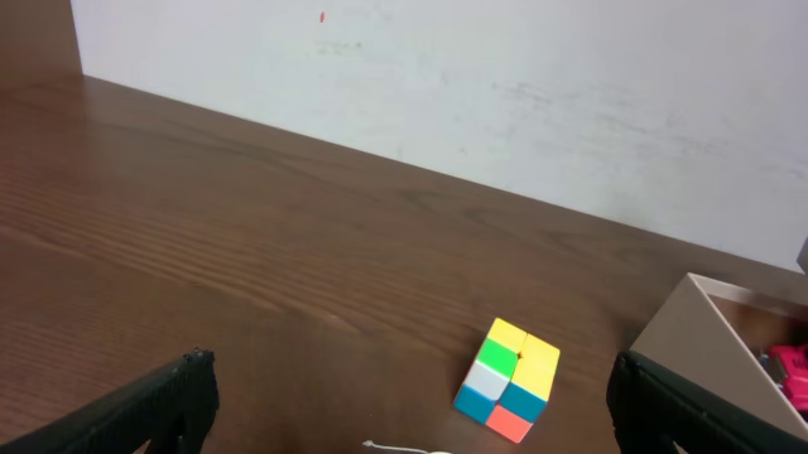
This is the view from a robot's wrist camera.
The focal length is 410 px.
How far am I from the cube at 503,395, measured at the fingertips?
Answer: 19.0 cm
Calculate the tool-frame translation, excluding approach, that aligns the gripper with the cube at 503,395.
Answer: 6.2 cm right / 13.8 cm down
